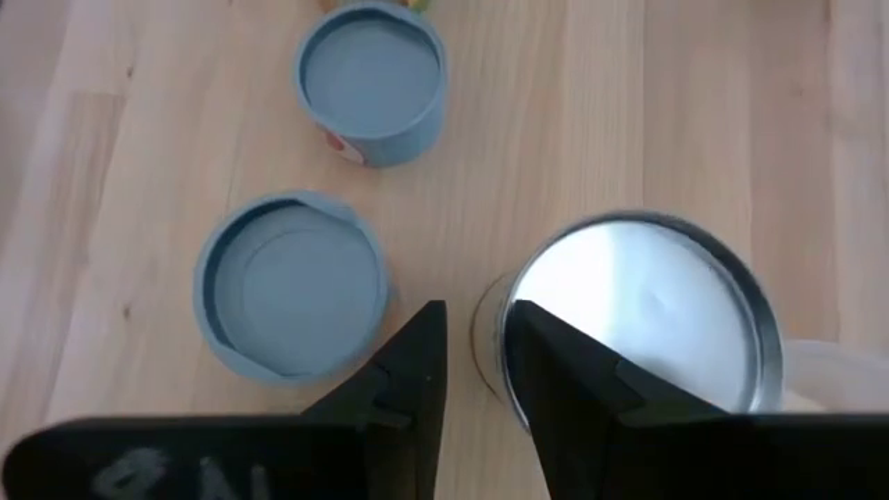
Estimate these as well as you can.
Q1. Verify: TCP axis passes within 2in of the silver-topped can at pixel (641,279). (yes/no)
A1. yes

